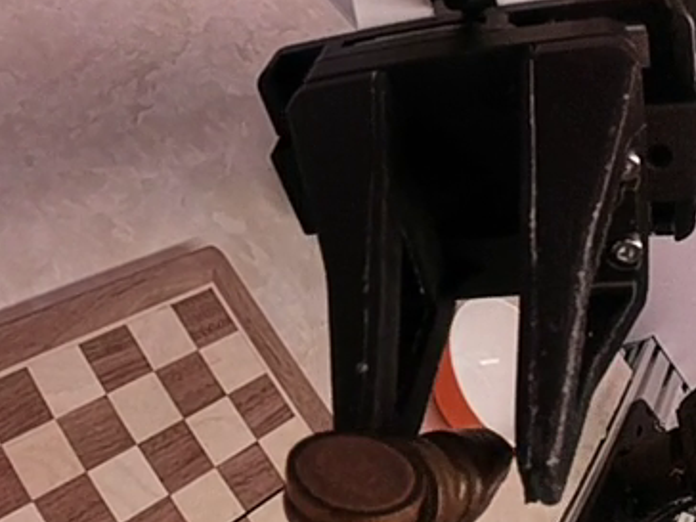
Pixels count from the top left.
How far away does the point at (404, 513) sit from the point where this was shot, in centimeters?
7.3 cm
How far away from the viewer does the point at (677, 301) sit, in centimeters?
70.3 cm
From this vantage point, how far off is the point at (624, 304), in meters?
0.137 m
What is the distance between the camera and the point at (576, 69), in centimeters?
11.2 cm
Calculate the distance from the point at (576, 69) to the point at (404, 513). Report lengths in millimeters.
81 mm
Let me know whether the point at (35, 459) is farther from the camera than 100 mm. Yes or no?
yes
